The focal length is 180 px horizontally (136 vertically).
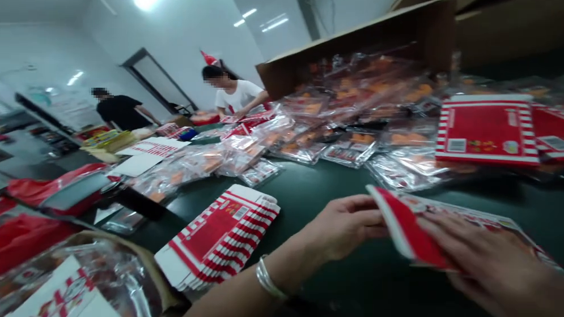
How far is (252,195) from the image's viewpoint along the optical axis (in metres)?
0.503

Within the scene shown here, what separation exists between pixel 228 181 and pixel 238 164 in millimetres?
99

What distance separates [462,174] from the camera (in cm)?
42.3

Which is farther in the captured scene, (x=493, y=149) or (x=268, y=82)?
(x=268, y=82)

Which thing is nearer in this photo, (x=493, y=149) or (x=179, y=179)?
(x=493, y=149)

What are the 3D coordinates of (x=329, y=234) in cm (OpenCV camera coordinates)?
(5.4, 11.6, 23.4)

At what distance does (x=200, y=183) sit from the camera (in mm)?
789

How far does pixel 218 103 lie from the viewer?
1.703 meters

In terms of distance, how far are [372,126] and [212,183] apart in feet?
2.442

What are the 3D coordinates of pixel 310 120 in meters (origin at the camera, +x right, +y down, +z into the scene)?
(0.114, -0.210, 0.717)

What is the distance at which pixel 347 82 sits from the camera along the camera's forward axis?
2.485 ft

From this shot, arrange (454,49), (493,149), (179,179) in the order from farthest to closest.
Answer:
(179,179)
(454,49)
(493,149)

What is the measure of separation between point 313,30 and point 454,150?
1768 mm

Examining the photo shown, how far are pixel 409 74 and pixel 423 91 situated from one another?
0.181 m

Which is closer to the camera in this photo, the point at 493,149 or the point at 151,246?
the point at 493,149

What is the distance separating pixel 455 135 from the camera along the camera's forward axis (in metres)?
0.418

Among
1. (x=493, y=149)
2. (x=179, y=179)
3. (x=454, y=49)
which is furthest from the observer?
(x=179, y=179)

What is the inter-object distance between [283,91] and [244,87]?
30.46 inches

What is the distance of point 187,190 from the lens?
80.4 cm

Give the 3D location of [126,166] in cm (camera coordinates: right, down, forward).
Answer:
(-108.2, 7.0, 119.1)

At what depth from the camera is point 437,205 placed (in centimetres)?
30.1

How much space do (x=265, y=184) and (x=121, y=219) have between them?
613 mm

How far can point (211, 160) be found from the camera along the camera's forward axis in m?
0.770
